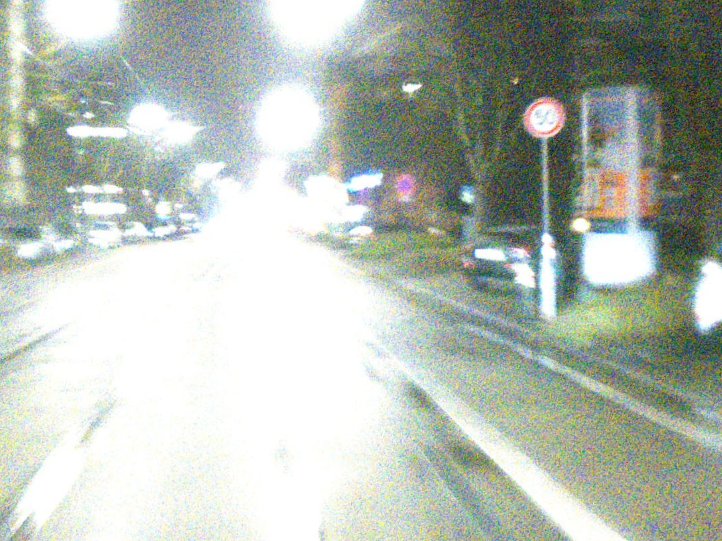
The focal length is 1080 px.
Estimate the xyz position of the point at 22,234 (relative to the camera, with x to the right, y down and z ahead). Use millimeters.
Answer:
(-13071, -1291, 40928)

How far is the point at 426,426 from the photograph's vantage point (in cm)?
832

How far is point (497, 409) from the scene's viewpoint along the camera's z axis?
29.8ft

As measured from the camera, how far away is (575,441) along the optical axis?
316 inches

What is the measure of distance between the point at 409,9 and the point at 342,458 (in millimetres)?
30511

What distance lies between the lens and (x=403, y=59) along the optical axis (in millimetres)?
35643

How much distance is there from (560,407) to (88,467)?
440cm

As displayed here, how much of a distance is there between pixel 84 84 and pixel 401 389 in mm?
40005

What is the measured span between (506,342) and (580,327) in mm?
1046

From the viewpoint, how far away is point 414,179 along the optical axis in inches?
1345

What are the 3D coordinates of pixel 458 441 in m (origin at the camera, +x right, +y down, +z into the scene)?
(0.70, 1.18, 8.00)

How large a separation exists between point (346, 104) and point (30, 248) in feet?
85.8

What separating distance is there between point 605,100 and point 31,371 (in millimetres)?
13474

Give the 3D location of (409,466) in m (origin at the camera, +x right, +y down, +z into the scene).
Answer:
(0.30, 1.17, 6.92)

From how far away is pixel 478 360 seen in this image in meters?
12.4

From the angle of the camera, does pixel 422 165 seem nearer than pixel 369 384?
No

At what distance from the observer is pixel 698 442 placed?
8.15m

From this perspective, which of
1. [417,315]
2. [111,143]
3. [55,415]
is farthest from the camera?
[111,143]

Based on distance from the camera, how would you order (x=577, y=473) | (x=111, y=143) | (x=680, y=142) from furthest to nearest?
(x=111, y=143) → (x=680, y=142) → (x=577, y=473)

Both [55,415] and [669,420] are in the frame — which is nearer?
[55,415]

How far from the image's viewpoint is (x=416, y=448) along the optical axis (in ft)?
24.7

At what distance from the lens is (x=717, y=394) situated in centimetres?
1036

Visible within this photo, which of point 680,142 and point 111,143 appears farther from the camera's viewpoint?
point 111,143
